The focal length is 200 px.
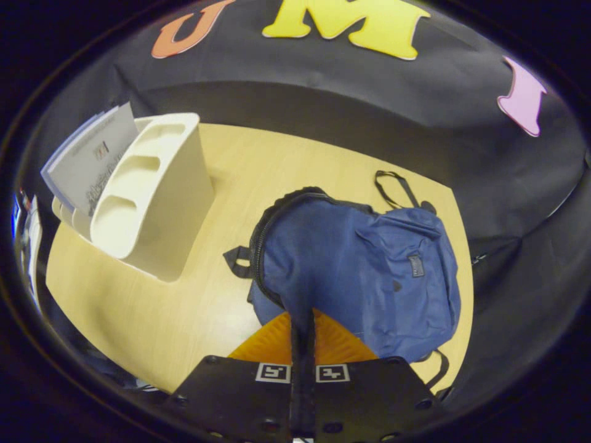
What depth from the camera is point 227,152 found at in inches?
20.75

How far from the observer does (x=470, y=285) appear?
1.168 feet

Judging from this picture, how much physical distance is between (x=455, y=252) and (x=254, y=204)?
1.731 ft

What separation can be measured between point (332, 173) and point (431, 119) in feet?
1.108

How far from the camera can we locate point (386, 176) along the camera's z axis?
1.721 feet

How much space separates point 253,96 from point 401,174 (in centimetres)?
52.0

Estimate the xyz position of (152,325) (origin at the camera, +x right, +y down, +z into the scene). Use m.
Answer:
(-0.281, 0.214, 0.263)

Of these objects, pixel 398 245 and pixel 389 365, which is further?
pixel 398 245

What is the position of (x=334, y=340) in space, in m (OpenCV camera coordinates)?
(0.021, 0.074, 0.092)

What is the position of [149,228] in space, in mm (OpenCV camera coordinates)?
(-193, 5, 218)

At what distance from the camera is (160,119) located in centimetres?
27.4

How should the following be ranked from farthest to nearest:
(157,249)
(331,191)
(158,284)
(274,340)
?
(331,191)
(158,284)
(157,249)
(274,340)

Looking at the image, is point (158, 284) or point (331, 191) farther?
point (331, 191)

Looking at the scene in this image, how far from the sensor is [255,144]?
55.5 centimetres

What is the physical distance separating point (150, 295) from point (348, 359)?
39.5 centimetres

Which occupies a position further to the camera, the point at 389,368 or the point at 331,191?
the point at 331,191

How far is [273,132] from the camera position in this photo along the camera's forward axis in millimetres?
602

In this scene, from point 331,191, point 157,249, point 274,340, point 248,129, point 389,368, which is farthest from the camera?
point 248,129

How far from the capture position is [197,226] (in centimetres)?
37.9

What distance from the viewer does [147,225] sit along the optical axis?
21.0 cm

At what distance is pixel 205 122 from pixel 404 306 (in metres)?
0.843

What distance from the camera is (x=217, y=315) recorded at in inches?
11.68

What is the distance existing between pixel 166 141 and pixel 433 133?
2.058 feet
